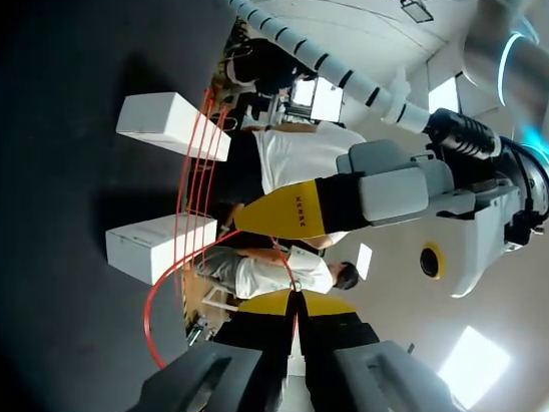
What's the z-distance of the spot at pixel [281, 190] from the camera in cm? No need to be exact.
Around 10 cm.

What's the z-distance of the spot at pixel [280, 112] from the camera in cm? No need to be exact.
Around 211 cm.

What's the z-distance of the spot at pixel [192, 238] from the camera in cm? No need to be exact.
Around 40 cm.

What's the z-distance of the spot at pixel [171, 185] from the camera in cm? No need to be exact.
Around 47 cm.

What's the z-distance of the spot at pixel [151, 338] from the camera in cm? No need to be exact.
Around 40 cm.

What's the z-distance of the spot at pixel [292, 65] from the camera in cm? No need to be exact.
Around 137 cm.

